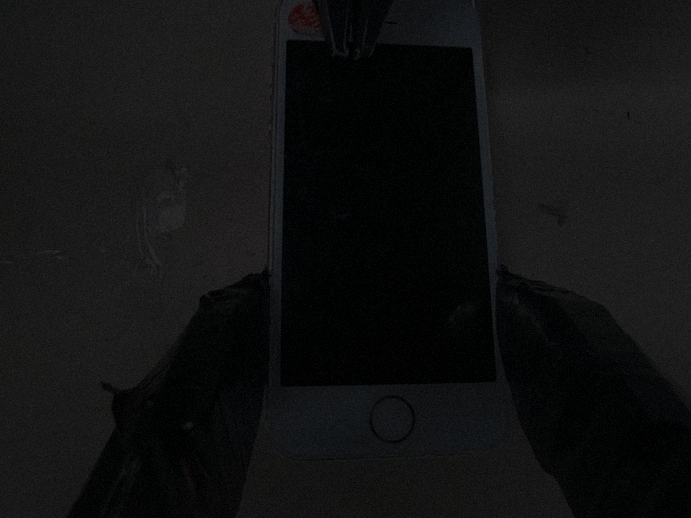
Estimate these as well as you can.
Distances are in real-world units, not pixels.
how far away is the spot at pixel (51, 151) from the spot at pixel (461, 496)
approx 0.142 metres
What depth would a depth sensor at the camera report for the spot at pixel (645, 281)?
Close to 0.119 metres.
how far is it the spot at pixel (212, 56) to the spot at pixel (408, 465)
About 0.122 metres.
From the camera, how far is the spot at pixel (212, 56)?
0.121 metres.
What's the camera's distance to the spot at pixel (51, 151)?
The depth is 0.117 metres.
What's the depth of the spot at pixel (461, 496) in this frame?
The camera is 0.103 metres from the spot at pixel (461, 496).
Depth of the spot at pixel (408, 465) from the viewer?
That's 0.103 metres.
